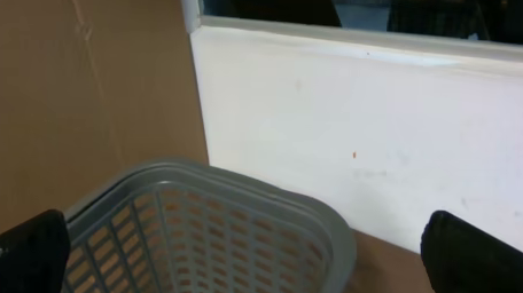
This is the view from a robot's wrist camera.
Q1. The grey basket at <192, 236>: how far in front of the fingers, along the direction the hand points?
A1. 305mm

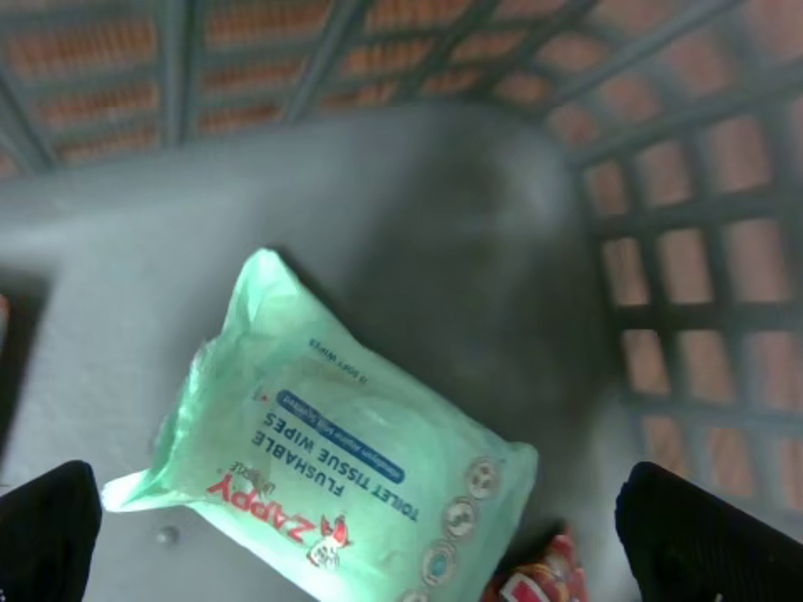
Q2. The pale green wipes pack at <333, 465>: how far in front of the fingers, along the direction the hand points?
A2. 50mm

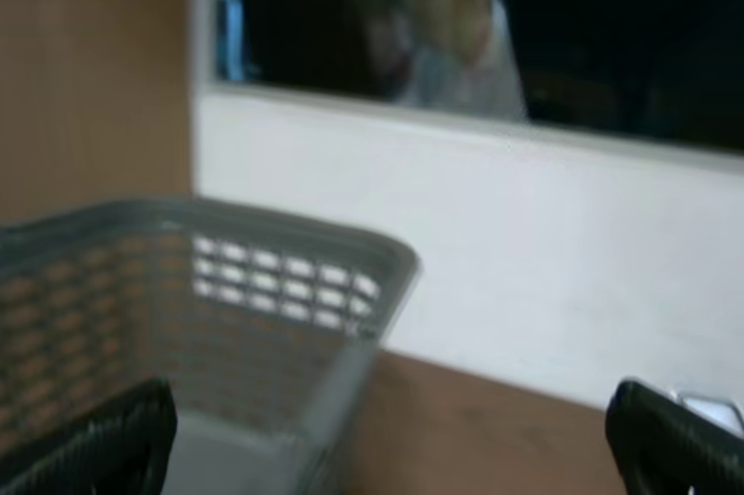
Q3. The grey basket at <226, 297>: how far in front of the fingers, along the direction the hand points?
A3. 317mm

